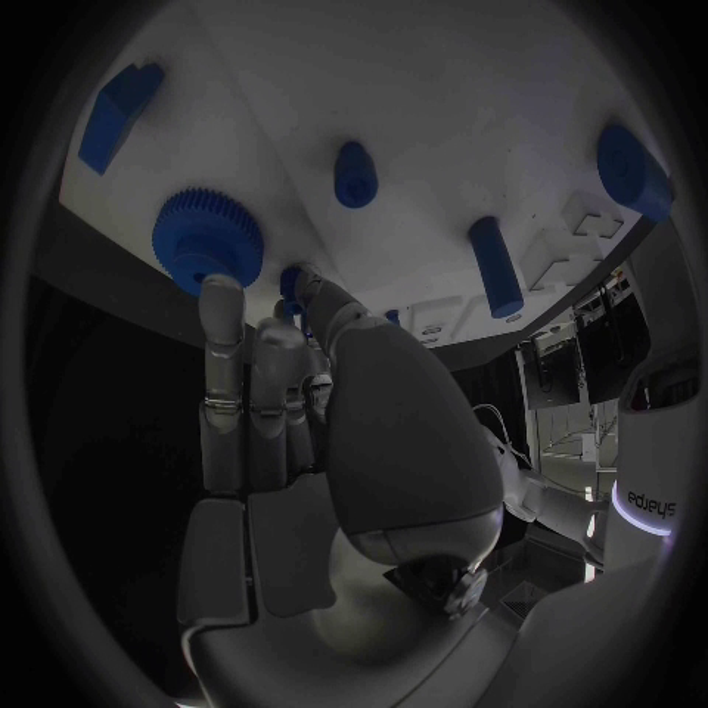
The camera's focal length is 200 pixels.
Operator: Check: the surface at (453, 314) nearer than 8 cm to camera?
Robot: No.
Operator: Who is nearer to the camera, the surface at (477, 350) or the surface at (288, 188)?
Robot: surface at (288, 188)
Operator: Distance of the blue gear near (196, 241) from the lens? I need it in centimeters. Leave out the unit.
Robot: 6.8
Operator: Is the surface at (434, 300) farther from the camera than the surface at (499, 360), or is it the other way around?
Robot: surface at (499, 360)
Operator: camera to the surface at (452, 295) distance pls
I need it in centimeters. Leave out the unit.
Robot: 17.2
Operator: What distance is the surface at (323, 236) from the camera at? I need it in centimeters. Leave out the unit.
Robot: 8.5
